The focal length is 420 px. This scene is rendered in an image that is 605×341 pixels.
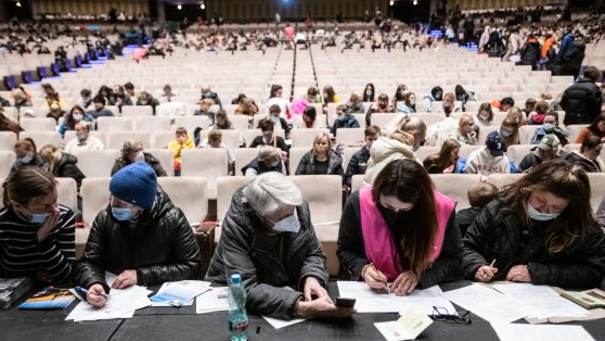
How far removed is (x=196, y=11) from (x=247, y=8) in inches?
170

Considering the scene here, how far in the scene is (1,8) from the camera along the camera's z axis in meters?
27.4

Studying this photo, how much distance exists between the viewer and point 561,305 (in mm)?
1759

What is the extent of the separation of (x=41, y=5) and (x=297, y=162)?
106 ft

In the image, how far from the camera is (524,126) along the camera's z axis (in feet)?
18.8

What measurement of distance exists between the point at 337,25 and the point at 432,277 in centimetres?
2395

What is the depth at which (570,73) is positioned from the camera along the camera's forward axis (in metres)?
10.5

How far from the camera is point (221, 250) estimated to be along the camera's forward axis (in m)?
2.02

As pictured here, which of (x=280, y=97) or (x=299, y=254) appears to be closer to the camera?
(x=299, y=254)

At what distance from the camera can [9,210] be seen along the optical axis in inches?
80.4

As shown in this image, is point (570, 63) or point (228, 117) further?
point (570, 63)

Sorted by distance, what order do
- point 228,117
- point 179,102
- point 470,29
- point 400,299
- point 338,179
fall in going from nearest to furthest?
point 400,299 → point 338,179 → point 228,117 → point 179,102 → point 470,29

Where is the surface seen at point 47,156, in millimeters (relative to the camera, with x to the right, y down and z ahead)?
(-2613, -138, 4302)

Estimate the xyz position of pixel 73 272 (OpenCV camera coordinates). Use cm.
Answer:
(-112, 50, 206)

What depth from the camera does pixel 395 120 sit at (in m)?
4.17

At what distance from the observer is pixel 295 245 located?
1.94 m

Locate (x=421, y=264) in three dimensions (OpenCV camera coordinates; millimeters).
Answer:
(522, 413, 1866)

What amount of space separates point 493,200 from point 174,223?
1.61 metres

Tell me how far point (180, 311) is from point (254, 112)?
5.65 metres

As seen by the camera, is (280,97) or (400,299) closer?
(400,299)

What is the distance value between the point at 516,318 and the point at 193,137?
556cm

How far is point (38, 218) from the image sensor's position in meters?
2.04

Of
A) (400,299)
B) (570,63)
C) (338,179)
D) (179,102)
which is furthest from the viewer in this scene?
(570,63)
